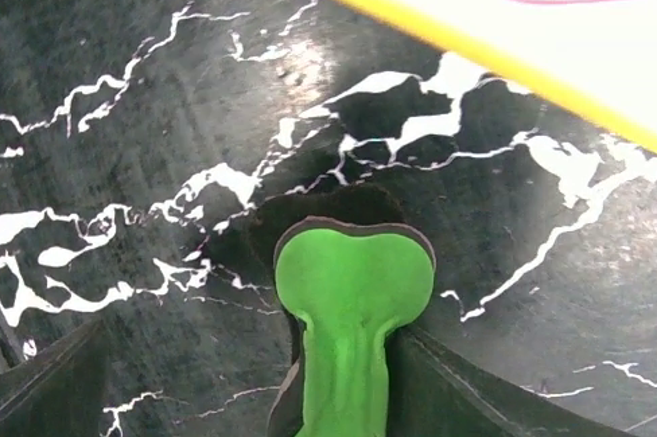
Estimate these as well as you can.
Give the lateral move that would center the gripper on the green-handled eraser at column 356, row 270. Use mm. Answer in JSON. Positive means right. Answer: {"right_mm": 30}
